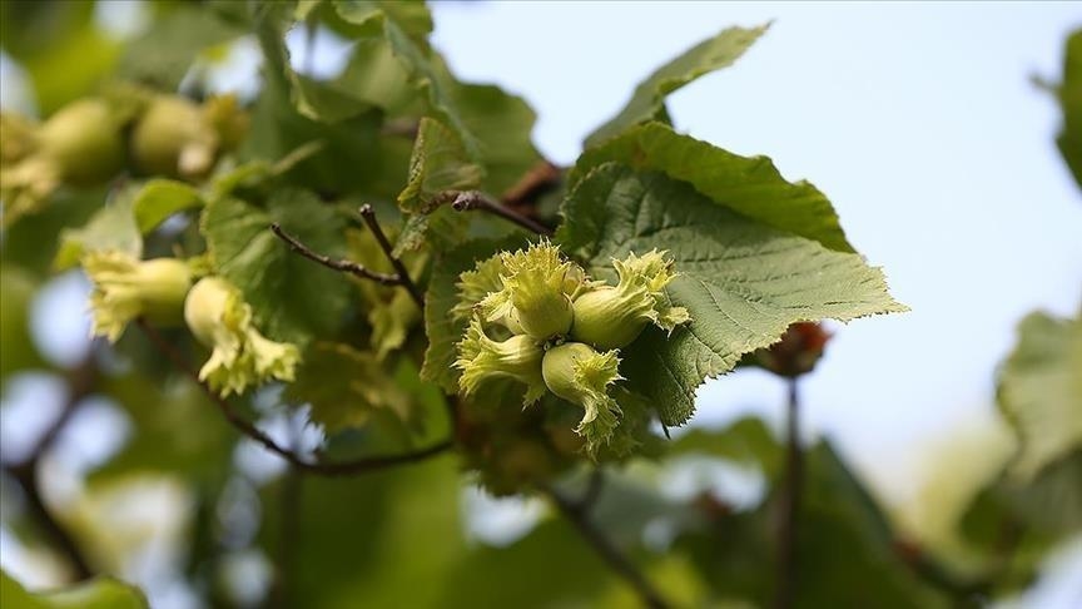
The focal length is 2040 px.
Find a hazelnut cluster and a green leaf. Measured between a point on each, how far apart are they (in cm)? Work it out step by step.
Hazelnut cluster: at (560, 327), depth ≈ 42.0 cm
Green leaf: at (710, 277), depth ≈ 44.2 cm
Difference in the image plane ≈ 3.4 cm
Depth difference = 44.2 − 42.0 = 2.2 cm
Straight-line distance = √(difference in the image plane² + depth difference²) = √(3.4² + 2.2²) = 4.0 cm
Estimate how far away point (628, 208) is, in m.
0.454
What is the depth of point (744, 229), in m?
0.457
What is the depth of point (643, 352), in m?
0.429
